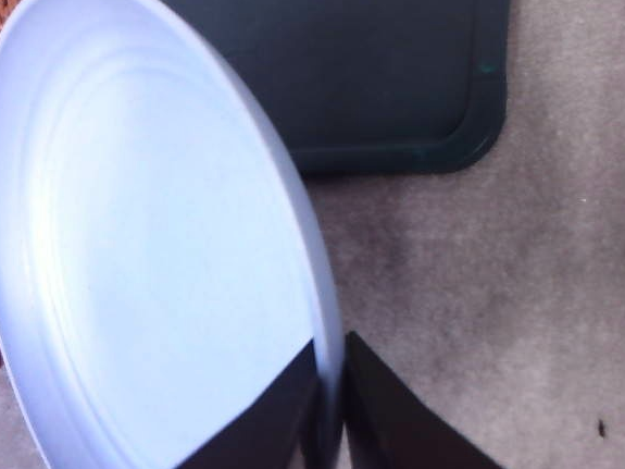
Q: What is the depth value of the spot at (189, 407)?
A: It's about 175 millimeters away.
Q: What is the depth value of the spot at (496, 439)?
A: It's about 178 millimeters away.
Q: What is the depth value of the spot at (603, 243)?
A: It's about 168 millimeters away.
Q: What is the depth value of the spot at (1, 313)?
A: It's about 224 millimeters away.
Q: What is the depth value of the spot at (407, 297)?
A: It's about 203 millimeters away.
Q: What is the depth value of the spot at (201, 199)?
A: It's about 151 millimeters away.
